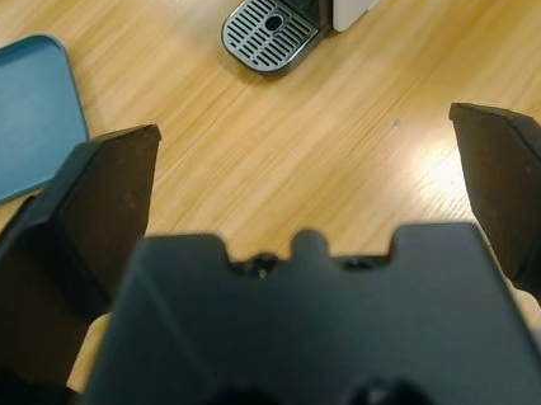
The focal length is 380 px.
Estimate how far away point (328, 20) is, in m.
0.370
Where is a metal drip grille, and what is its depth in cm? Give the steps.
Location: (266, 33)
Edge pixels: (244, 64), (286, 8)
Size in the image = sqrt((286 - 244)^2 + (64 - 8)^2) = 70 px
Actual size ≈ 7.3 cm
Depth = focal length * actual size / size in the image = 380 * 7.3 / 70 = 39.6 cm
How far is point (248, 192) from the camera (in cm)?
36.1
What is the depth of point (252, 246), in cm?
34.7
